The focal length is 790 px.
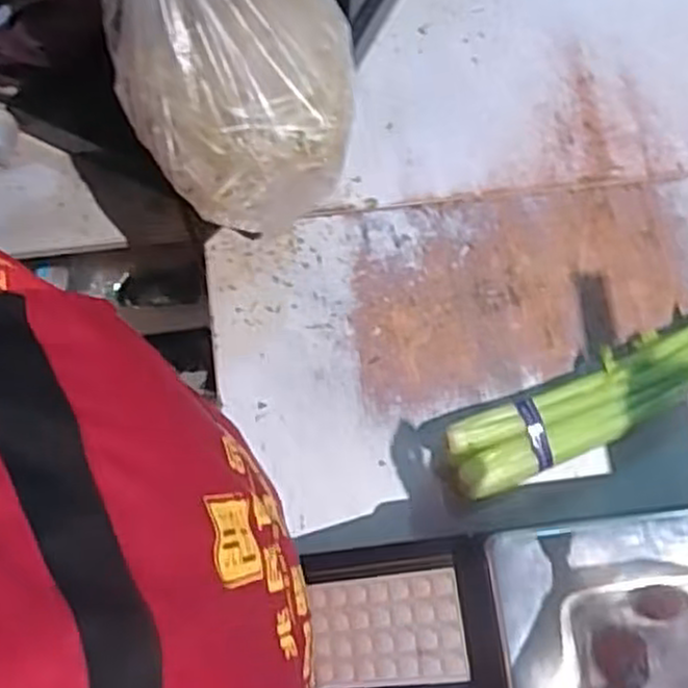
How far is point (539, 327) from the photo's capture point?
0.722 m

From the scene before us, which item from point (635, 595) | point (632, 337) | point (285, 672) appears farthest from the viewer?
point (632, 337)

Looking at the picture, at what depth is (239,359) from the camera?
0.712 m

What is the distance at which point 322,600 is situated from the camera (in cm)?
60.2

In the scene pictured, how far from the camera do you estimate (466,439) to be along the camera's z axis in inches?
25.40

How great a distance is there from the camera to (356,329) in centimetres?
72.2

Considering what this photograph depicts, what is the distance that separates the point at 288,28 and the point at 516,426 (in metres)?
0.355

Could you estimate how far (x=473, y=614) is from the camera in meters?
0.547

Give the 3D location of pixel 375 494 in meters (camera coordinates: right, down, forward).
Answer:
(0.028, 0.127, 0.683)

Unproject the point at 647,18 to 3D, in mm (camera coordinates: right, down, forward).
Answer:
(316, -338, 800)

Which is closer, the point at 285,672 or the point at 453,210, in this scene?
the point at 285,672

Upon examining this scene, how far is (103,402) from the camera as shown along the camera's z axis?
0.330 metres

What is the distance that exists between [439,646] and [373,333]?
0.904 feet

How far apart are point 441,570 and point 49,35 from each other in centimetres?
57.0

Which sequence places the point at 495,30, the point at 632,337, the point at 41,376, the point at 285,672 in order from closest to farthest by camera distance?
the point at 41,376 < the point at 285,672 < the point at 632,337 < the point at 495,30

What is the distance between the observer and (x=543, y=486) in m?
0.684

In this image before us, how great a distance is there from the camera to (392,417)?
699mm

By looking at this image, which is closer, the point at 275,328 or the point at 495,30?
the point at 275,328

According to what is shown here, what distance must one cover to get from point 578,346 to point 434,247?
0.159m

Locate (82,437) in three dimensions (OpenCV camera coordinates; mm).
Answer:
(-99, 35, 308)

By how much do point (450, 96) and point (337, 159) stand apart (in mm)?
292

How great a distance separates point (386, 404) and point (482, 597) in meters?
0.204

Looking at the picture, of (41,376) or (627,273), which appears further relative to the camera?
(627,273)
